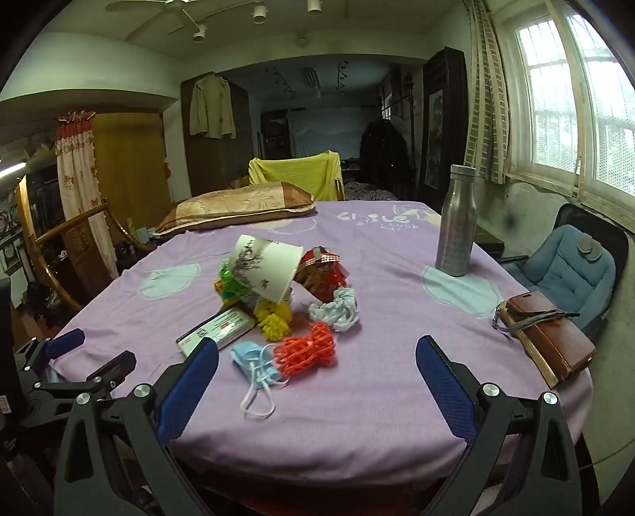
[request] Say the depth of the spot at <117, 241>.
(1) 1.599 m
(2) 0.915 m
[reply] (1)
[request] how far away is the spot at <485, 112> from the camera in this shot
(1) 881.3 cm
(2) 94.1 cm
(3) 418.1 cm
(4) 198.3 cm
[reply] (2)
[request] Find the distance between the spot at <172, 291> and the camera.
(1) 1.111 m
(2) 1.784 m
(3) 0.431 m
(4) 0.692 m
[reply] (3)
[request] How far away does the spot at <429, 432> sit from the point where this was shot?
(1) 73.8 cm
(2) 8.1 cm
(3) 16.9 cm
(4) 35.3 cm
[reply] (3)
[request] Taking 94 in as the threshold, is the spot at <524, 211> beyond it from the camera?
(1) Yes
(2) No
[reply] (2)
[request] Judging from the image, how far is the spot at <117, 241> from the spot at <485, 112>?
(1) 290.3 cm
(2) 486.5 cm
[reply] (1)
